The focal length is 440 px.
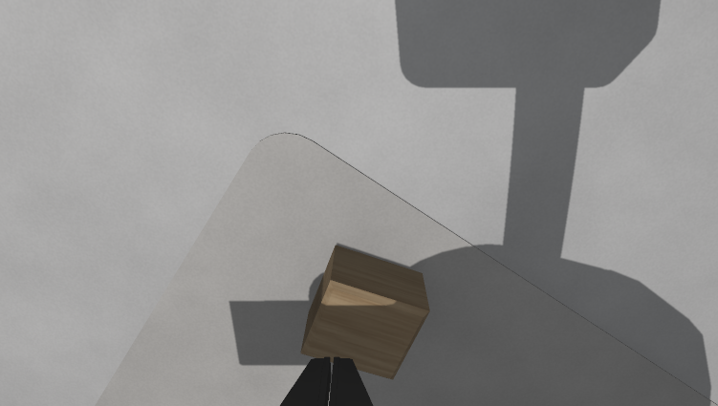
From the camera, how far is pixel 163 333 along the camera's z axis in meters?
0.148

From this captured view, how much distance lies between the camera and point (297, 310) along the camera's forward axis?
14.3 centimetres

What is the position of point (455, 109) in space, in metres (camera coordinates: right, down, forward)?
(0.026, -0.025, 0.116)

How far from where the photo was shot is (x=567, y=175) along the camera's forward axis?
123 millimetres

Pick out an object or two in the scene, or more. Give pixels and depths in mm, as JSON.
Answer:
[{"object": "block", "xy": [365, 312], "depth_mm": 117}]

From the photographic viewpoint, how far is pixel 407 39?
0.110m

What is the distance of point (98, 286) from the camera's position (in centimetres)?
14.2

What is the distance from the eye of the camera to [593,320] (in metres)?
0.143

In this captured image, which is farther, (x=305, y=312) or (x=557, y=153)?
(x=305, y=312)

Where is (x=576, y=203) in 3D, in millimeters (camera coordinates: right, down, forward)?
(63, 0, 127)

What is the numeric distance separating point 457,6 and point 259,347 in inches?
4.71

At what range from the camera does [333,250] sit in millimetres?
132

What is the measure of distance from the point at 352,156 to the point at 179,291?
0.071 m

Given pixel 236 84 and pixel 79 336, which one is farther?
pixel 79 336

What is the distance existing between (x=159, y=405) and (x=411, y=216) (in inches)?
4.58

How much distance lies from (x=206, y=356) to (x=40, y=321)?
0.178 ft

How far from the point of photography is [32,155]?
0.408 feet
